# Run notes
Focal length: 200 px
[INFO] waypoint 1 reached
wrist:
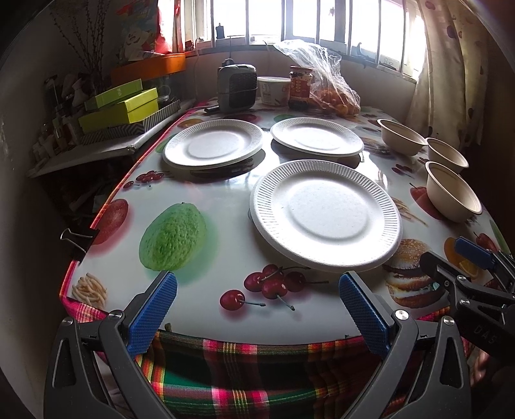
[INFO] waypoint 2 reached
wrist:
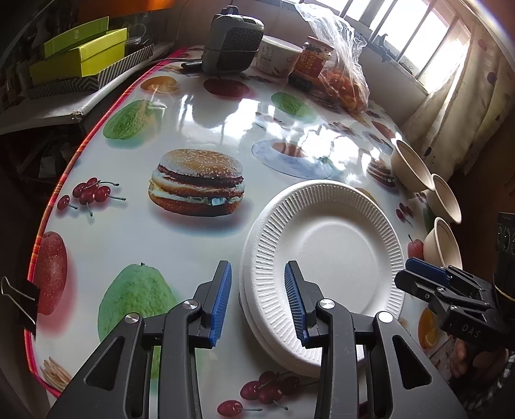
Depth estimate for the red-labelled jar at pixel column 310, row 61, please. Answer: 320 mm
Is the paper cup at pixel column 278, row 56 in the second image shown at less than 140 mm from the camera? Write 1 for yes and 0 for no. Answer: 0
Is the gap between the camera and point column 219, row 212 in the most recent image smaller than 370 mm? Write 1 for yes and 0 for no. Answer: 1
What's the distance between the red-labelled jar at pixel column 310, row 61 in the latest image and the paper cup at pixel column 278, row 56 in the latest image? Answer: 76 mm
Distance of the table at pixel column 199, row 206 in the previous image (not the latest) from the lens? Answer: 223 mm
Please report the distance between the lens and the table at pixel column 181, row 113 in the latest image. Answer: 229 mm
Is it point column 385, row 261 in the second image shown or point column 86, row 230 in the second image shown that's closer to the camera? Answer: Point column 86, row 230 in the second image shown
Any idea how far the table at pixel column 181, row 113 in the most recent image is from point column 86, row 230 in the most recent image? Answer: 189 mm
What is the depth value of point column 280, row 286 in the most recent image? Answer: 142 mm
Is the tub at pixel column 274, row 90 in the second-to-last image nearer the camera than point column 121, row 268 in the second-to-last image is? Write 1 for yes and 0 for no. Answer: 0
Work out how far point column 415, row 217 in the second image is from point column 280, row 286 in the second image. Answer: 316 mm
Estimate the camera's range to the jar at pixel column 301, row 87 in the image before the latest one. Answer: 459 mm
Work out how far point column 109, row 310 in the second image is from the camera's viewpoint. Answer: 110 mm
